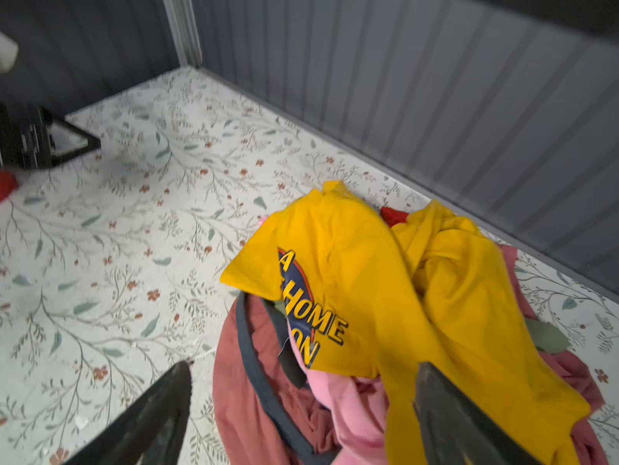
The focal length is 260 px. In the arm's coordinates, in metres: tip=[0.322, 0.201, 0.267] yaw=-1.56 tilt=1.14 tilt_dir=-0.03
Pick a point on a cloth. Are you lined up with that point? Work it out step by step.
Cloth: at (349, 273)
Going straight down, the gripper lands at: (281, 422)
Offset right in the picture ~ 0.059 m
Offset up in the picture ~ 0.108 m
Picture right, in the arm's axes = (cos(yaw), sin(yaw)) = (cos(-1.56), sin(-1.56)) = (0.011, -1.000)
Picture up, in the arm's axes = (-sin(yaw), cos(yaw)) = (1.000, 0.011)
Move = offset right * picture right + offset up * picture up = 0.059 * (0.011, -1.000) + 0.108 * (1.000, 0.011) = (0.109, -0.058) m
New position = tip + move = (0.322, 0.201) + (0.109, -0.058) = (0.431, 0.143) m
Distance to move = sqrt(0.109**2 + (-0.058)**2) = 0.123 m
Lined up (within 0.02 m)? 0.123 >= 0.02, so no
